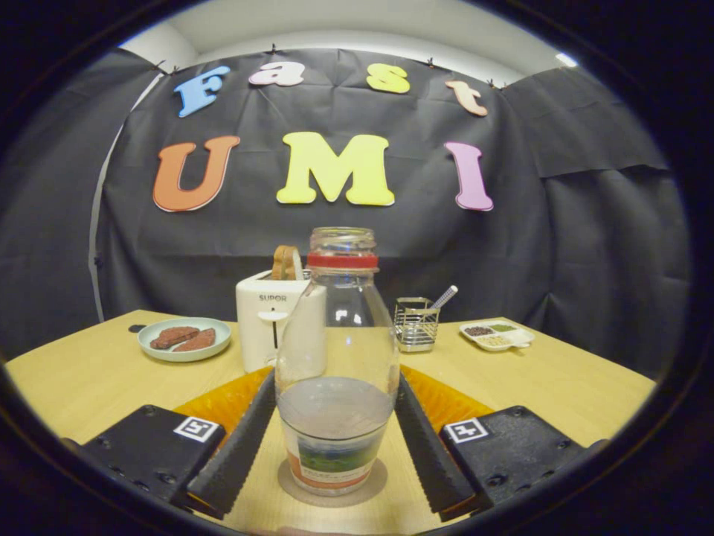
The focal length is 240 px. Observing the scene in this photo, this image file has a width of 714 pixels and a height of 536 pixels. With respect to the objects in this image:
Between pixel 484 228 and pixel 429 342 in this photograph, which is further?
pixel 484 228

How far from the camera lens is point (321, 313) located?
0.101 m

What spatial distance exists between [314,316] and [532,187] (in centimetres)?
111.3

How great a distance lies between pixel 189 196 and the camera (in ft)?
1.970

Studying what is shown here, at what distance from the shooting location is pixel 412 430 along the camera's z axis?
85mm

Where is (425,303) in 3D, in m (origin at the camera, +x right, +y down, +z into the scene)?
(0.142, 0.082, 0.487)

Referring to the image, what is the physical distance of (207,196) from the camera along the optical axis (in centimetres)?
61.1

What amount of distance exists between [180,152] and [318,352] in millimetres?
929

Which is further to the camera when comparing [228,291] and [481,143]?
[481,143]

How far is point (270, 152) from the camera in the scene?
25.37 inches

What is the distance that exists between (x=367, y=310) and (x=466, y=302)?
28.38 inches

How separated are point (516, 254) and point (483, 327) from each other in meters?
0.444

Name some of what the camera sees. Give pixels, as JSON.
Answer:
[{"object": "coaster", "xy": [332, 499]}]

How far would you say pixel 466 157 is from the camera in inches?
28.95

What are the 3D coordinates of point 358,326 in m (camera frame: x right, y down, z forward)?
(0.001, 0.028, 0.099)

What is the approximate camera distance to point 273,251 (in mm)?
635

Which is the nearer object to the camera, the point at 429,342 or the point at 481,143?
the point at 429,342

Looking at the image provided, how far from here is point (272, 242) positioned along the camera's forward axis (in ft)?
2.083
